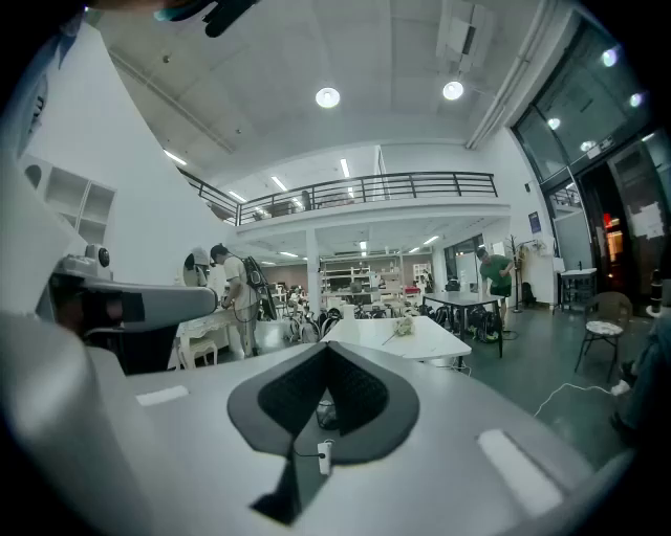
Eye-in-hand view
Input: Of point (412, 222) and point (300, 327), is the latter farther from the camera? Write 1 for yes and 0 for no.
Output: 0
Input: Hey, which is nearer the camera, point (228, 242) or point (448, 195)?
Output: point (448, 195)
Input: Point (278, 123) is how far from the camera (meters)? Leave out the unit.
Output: 3.54
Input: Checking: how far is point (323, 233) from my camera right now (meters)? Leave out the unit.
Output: 4.29
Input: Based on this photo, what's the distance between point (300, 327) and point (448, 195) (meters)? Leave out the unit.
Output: 4.51
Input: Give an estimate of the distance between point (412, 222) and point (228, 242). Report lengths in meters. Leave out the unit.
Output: 5.25
